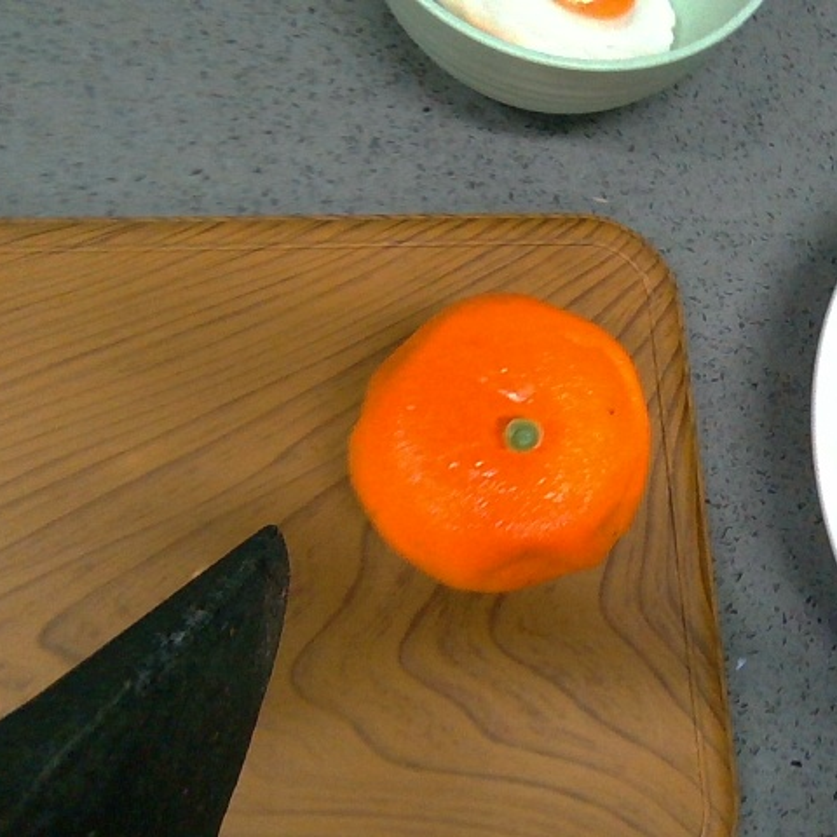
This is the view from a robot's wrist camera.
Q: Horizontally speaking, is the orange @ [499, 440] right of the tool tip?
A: No.
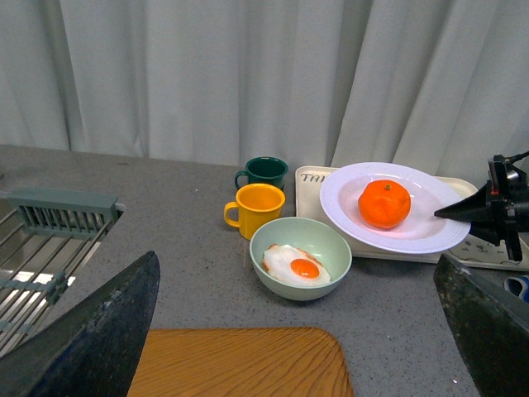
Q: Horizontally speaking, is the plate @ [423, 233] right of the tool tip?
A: Yes.
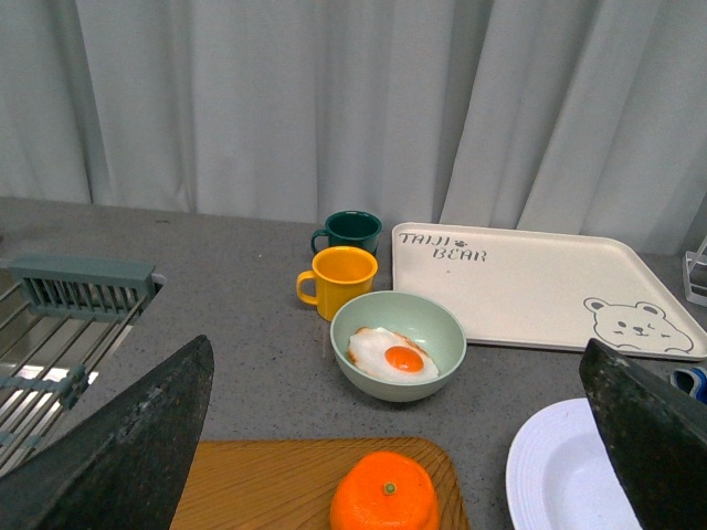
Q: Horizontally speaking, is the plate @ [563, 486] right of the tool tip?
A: Yes.
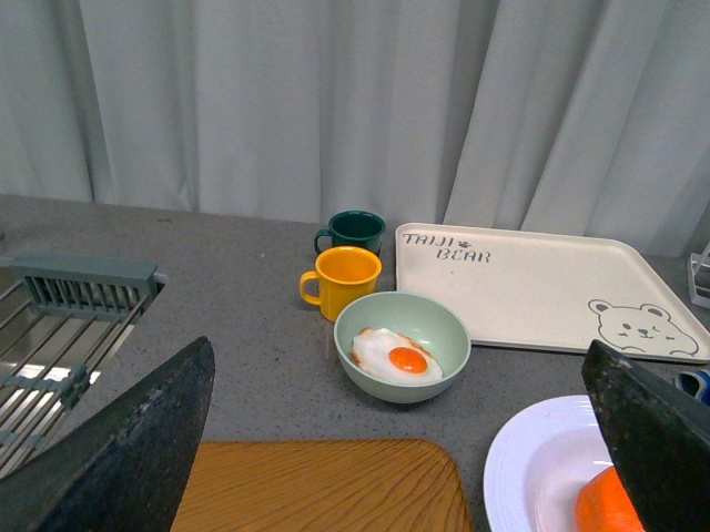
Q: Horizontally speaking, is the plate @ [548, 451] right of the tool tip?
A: Yes.
